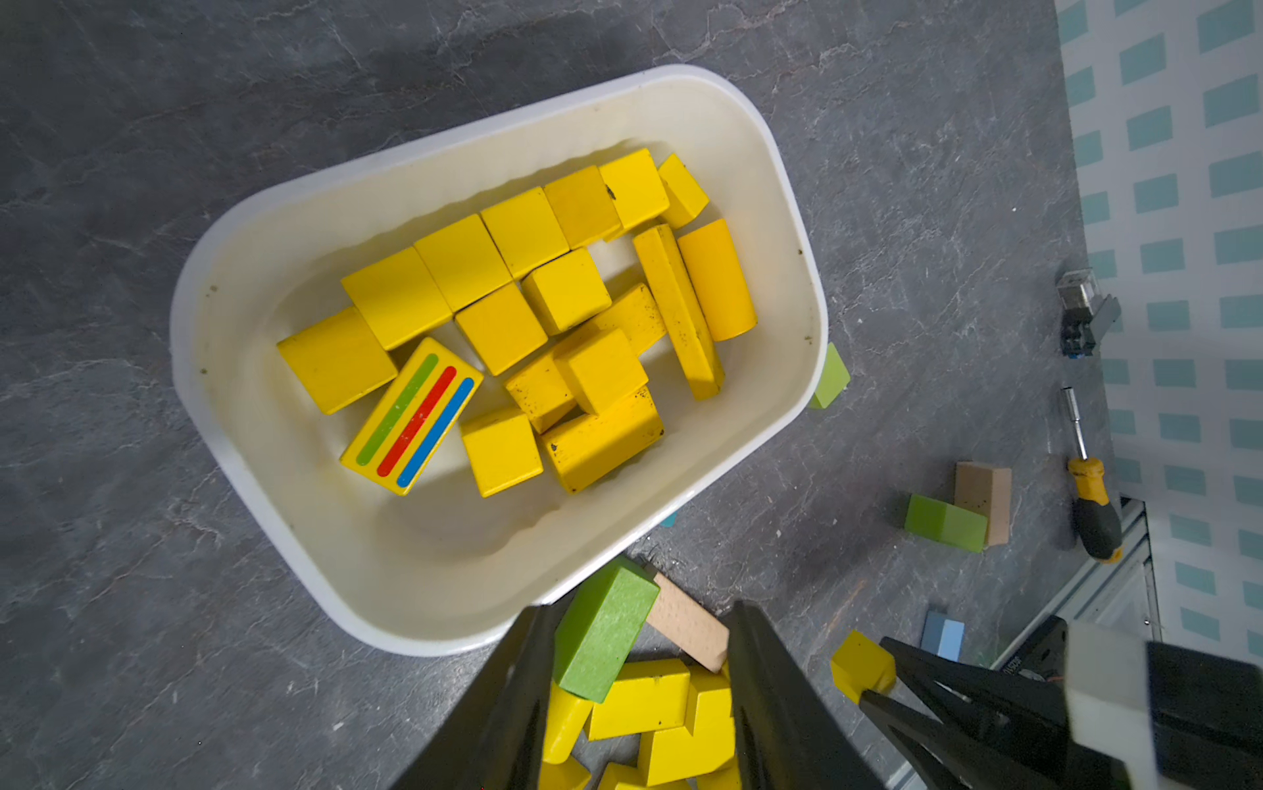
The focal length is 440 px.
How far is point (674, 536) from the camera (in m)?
0.270
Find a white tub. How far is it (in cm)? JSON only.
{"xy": [423, 569], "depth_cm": 19.5}
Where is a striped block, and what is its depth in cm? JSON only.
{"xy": [396, 442], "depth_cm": 17.9}
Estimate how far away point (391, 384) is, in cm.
17.8
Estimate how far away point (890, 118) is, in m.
0.339
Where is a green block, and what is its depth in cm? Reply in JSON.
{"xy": [602, 621], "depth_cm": 22.1}
